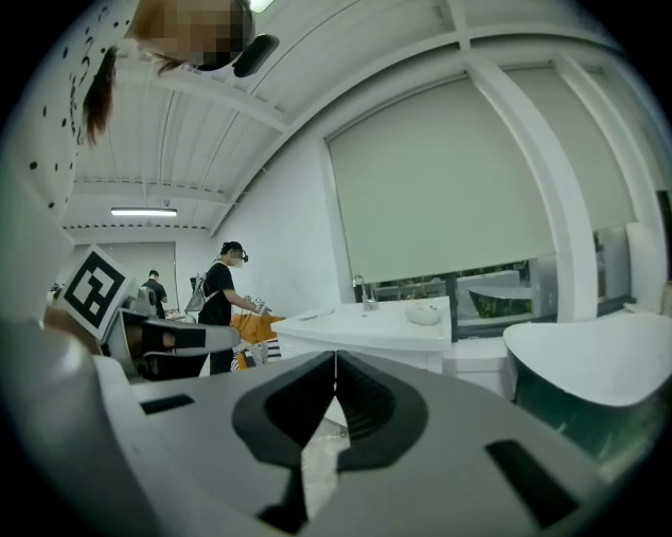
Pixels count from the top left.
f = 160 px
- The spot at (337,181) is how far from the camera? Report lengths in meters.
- Around 1.43m.
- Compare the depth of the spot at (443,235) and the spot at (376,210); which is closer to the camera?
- That would be the spot at (443,235).
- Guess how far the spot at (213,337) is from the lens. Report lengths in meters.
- It's roughly 0.14m from the lens.
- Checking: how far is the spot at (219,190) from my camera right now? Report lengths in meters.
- About 2.28m from the camera.
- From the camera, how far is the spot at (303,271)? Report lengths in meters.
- About 1.49m from the camera.
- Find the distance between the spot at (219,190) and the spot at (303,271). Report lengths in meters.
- Straight line: 2.36m.
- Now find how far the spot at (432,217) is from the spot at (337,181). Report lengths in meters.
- ~0.94m
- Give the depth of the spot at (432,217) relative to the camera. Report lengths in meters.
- Depth: 0.97m.
